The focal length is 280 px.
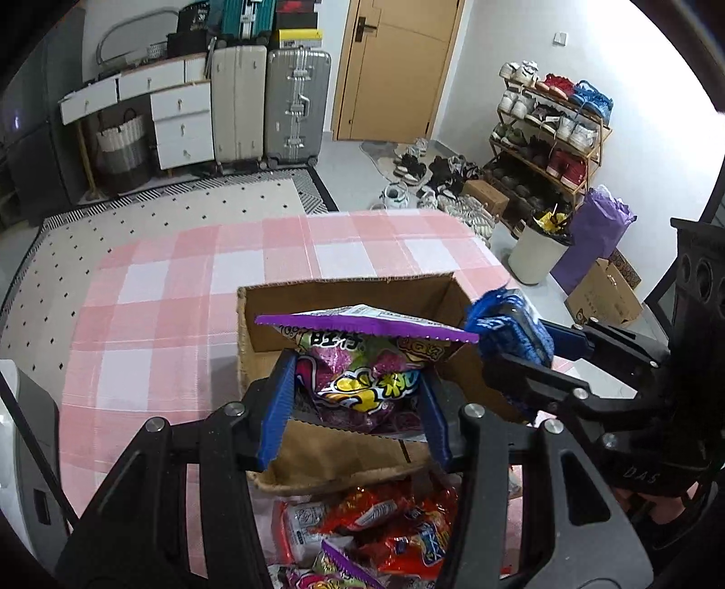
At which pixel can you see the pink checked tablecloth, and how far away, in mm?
(159, 295), 334 mm

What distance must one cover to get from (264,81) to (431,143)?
2090 mm

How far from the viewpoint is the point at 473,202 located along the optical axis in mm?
1609

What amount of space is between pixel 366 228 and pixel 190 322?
0.339 metres

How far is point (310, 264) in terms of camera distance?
1.399 feet

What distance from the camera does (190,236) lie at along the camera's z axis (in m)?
0.434

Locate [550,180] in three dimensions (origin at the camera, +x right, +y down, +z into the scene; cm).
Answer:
(122.6, -66.2, 133.3)

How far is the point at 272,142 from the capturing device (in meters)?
1.709

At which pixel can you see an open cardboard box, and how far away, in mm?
(317, 295), 268 mm

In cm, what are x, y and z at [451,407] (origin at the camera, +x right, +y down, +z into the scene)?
(3.2, 3.9, 8.0)

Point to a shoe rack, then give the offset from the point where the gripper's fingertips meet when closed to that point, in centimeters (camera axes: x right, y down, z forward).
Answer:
(553, 136), offset (119.8, -93.1, 104.2)

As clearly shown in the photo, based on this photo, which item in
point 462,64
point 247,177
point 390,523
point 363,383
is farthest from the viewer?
point 462,64

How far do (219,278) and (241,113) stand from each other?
5.386 ft

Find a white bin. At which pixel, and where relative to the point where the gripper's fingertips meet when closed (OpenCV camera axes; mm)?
(535, 254), offset (955, -202, 1110)

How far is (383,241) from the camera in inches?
19.08

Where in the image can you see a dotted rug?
(181,204)

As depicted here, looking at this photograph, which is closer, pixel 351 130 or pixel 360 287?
pixel 360 287

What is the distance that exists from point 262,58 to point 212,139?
0.636 m

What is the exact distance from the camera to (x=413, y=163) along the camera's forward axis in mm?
2070

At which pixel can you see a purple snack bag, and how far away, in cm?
(367, 358), 10.7 cm

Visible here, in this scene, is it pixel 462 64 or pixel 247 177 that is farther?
pixel 462 64

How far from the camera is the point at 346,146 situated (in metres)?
2.381

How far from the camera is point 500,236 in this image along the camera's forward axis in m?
1.651
